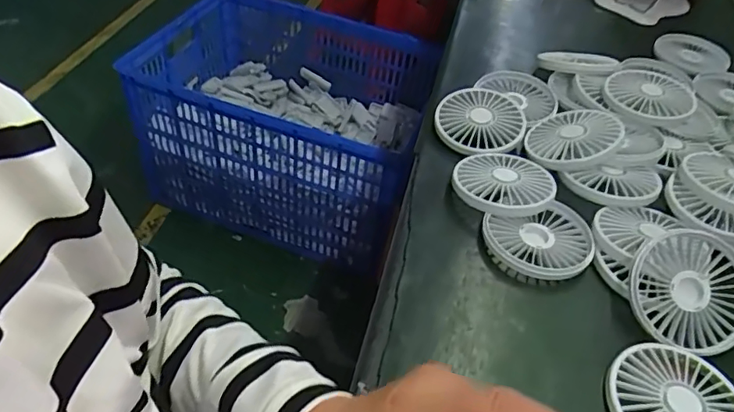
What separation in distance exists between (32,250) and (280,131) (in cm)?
84.9

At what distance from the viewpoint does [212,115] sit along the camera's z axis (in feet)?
3.57

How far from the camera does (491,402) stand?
0.21 meters

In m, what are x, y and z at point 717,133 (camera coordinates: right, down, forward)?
(0.369, -0.077, 0.568)

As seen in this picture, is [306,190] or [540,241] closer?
[540,241]

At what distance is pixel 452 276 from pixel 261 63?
3.758 feet

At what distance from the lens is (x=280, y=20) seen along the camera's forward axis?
131.7cm

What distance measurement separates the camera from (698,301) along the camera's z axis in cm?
39.5

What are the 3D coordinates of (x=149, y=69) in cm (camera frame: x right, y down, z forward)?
(-45.1, -28.4, 112.3)

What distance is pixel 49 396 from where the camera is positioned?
18.8 centimetres

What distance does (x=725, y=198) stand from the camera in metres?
0.44

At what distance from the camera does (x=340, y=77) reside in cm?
144.2

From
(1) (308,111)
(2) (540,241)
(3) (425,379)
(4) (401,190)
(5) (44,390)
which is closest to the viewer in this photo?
(5) (44,390)

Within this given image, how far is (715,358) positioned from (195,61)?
4.158 ft

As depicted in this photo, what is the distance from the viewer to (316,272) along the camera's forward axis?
4.306ft

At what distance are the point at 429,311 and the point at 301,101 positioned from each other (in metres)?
1.11

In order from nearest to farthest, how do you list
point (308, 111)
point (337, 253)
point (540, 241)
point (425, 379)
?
point (425, 379), point (540, 241), point (337, 253), point (308, 111)

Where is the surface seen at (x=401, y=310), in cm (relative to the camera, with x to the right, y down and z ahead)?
(2.5, 7.6, 39.5)

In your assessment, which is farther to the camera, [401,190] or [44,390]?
[401,190]

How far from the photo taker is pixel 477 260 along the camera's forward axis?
1.410ft

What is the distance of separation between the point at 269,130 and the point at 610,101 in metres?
0.67

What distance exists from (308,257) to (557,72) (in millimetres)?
825
